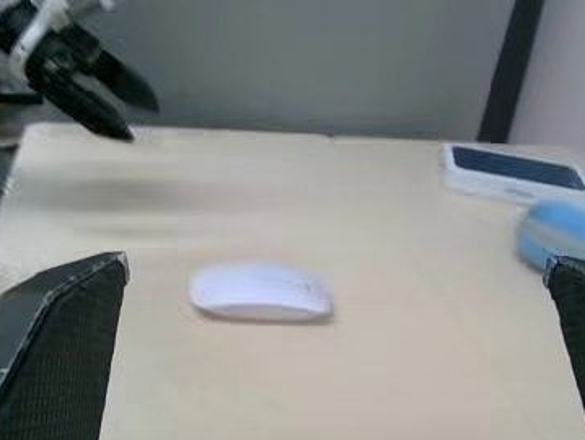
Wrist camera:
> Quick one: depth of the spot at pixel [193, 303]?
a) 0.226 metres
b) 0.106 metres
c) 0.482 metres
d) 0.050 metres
c
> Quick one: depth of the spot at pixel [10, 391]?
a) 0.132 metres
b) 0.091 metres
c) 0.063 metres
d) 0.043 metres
c
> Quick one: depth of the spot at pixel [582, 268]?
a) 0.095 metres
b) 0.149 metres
a
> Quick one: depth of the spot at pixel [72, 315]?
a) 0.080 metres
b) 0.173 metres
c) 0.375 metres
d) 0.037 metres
a
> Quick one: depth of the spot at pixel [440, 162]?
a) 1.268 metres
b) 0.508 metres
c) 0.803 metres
c
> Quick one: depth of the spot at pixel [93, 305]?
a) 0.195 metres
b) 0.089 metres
b
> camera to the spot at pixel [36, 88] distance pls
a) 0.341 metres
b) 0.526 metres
b
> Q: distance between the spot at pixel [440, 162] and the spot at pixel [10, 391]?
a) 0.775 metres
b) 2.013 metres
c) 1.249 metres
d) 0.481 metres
a
